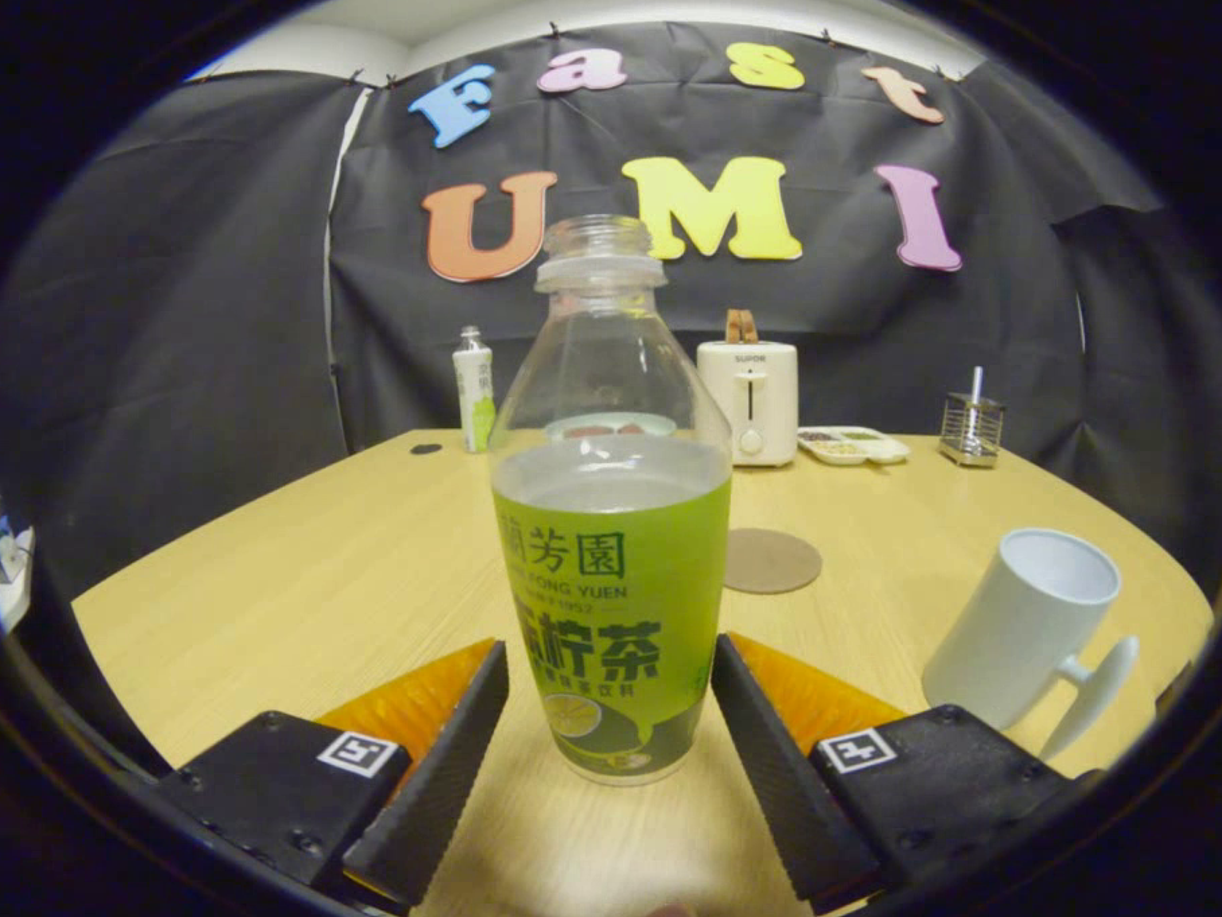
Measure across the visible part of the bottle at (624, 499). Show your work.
Physical size ≈ 5.6 cm
Edge pixels: (495, 504), (730, 495)
Size in pixels = √((730 - 495)² + (504 - 495)²) = 235 px
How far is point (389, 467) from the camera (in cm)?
58.0
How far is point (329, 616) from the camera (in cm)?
22.1
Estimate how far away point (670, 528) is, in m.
0.09
